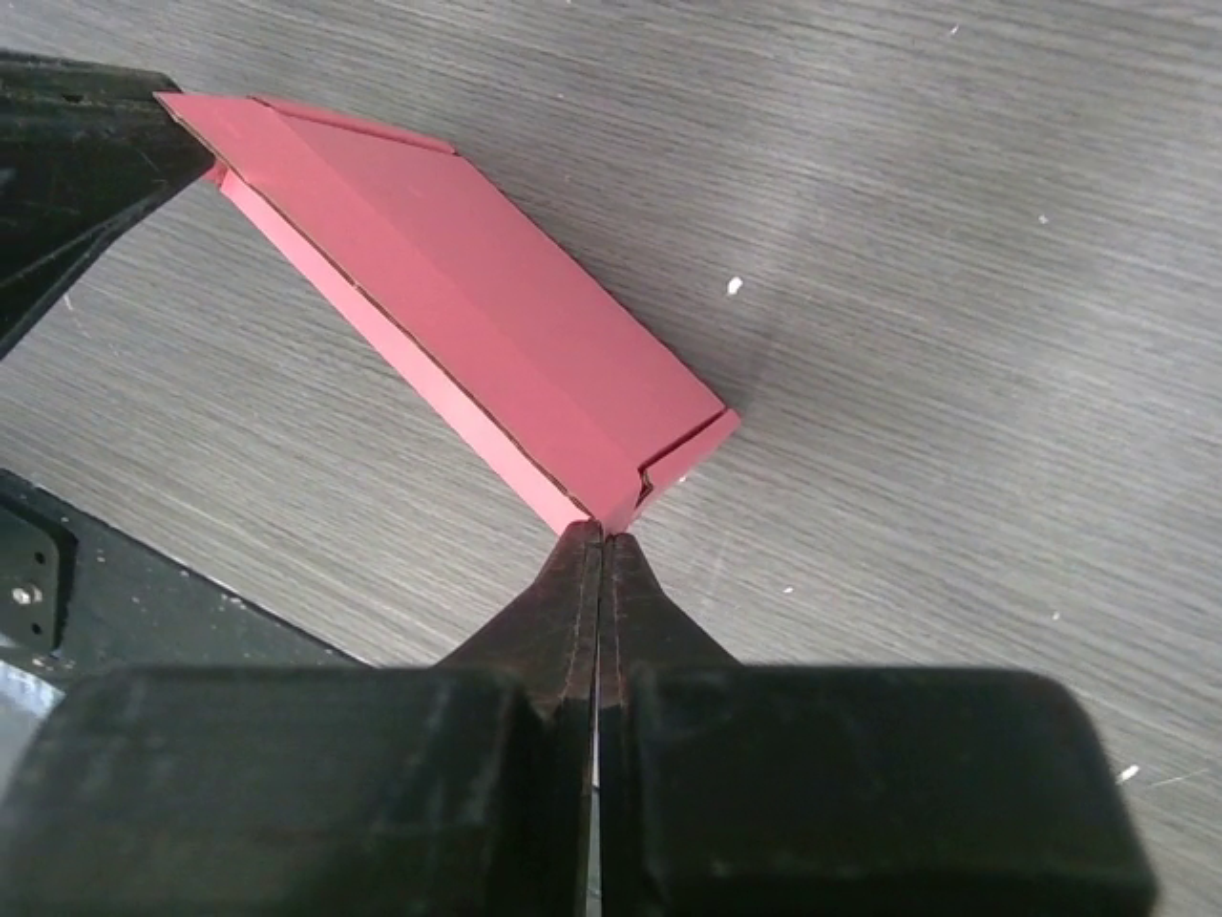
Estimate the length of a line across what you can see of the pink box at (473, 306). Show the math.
Actual span ≈ 12.8 cm
Endpoints: (258, 98), (663, 490)
Apparent span = √((663 − 258)² + (490 − 98)²) = 564 px
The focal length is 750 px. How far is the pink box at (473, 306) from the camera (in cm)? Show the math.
Distance from the camera = focal length × actual span ÷ apparent span = 750 × 12.8 ÷ 564 = 17.0 cm
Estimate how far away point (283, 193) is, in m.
0.156
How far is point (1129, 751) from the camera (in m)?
0.217
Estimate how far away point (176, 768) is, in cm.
3.2
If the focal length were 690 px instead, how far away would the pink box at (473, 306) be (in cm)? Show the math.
Distance from the camera = focal length × actual span ÷ apparent span = 690 × 12.8 ÷ 564 = 15.7 cm
